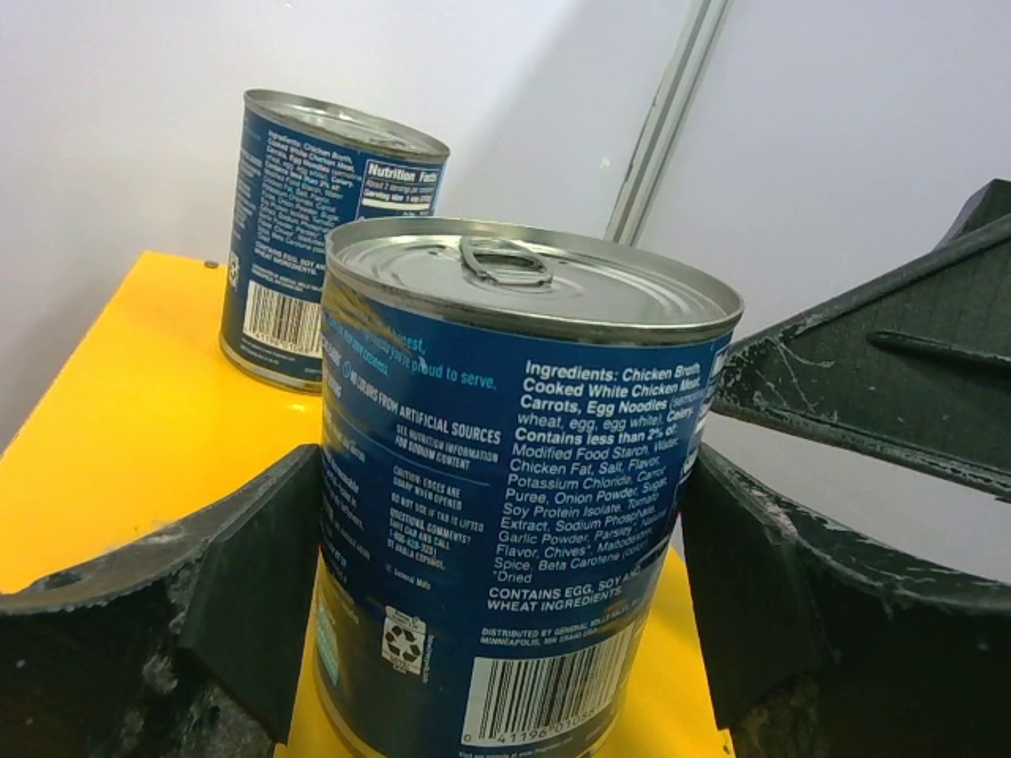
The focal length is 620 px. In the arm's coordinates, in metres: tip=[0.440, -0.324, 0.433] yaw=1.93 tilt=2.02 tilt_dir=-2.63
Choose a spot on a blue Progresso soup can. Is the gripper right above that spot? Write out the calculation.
Blue Progresso soup can: pixel (321, 165)
Where the gripper would land: (505, 457)
Error right in the image ≈ -0.083 m
Error up in the image ≈ 0.110 m
Image right, in the arm's axes = (cos(yaw), sin(yaw)) = (cos(1.93), sin(1.93)) = (-0.352, 0.936)
Image up, in the arm's axes = (-sin(yaw), cos(yaw)) = (-0.936, -0.352)
Move = error right × image right + error up × image up = -0.083 × (-0.352, 0.936) + 0.110 × (-0.936, -0.352) = (-0.074, -0.116) m
New position = tip + move = (0.440, -0.324) + (-0.074, -0.116) = (0.366, -0.440) m
Length of the move = √((-0.074)² + (-0.116)²) = 0.138 m
Lined up (within 0.02 m)? 0.138 ≥ 0.02, so no
